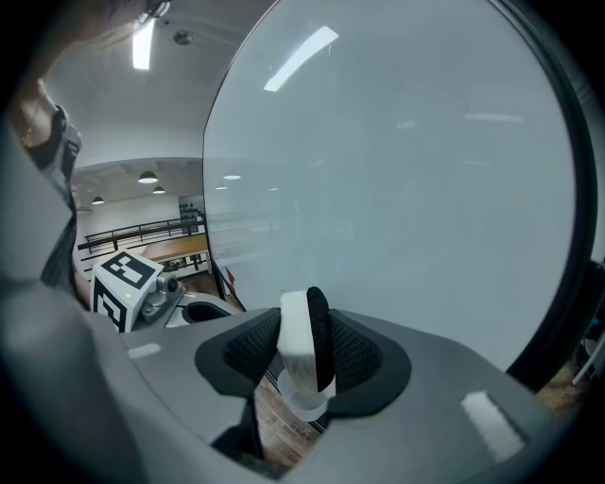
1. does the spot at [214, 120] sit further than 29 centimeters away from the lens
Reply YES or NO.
YES.
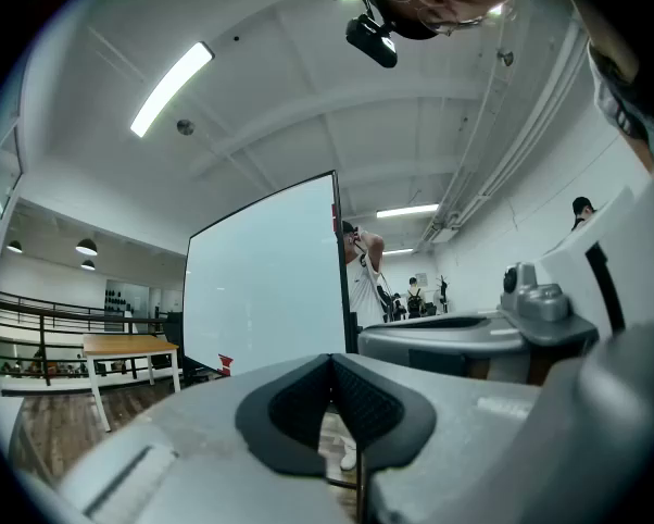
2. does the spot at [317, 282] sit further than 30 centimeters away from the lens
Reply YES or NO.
YES.
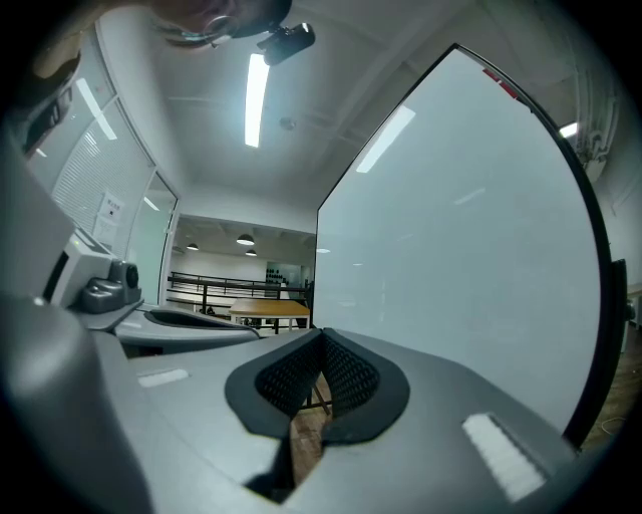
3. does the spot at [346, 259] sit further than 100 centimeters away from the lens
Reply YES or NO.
NO.
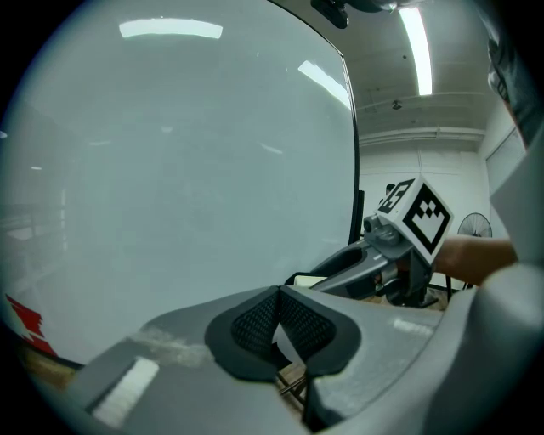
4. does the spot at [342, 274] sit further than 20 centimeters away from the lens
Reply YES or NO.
NO.
